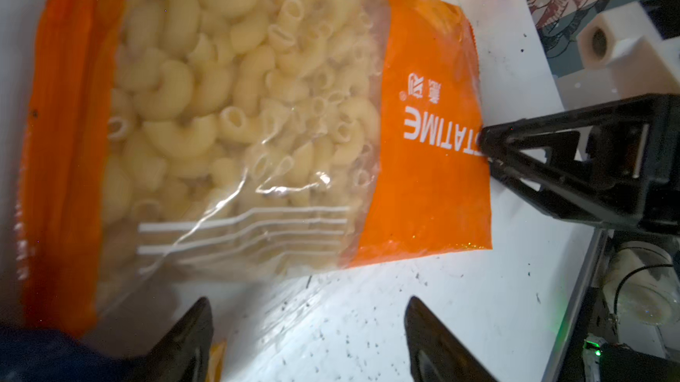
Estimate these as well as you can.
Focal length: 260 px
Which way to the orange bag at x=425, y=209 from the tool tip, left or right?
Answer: Right.
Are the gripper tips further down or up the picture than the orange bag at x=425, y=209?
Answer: Down.
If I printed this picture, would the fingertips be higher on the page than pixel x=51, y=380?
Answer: Yes.
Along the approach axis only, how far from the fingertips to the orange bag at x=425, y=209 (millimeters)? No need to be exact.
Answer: Roughly 60 mm.
